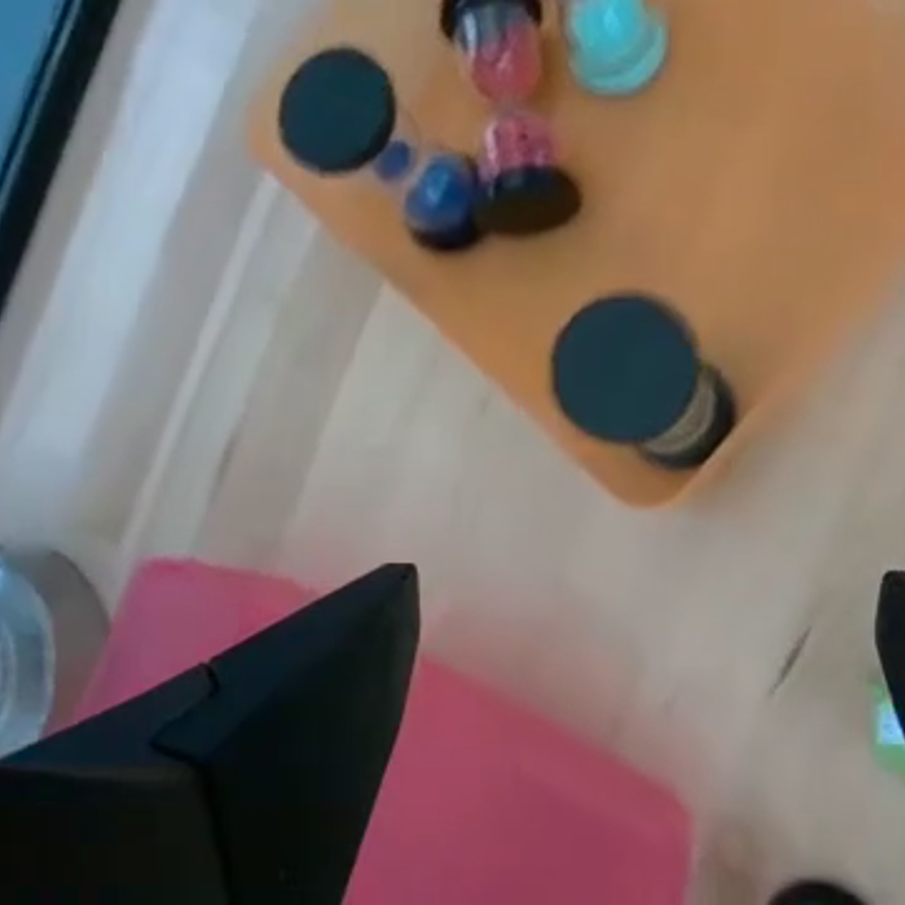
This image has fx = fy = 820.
Which way in the onboard image, up or down, gets the tool pointing at the orange tray seen at 861,174? -> Up.
In image terms, is the orange tray seen at 861,174 left of the end effector? (yes/no) -> No.
In the approach direction, what's the distance between the fingertips and the orange tray seen at 861,174 in cm? No need to be exact. -> 25 centimeters.
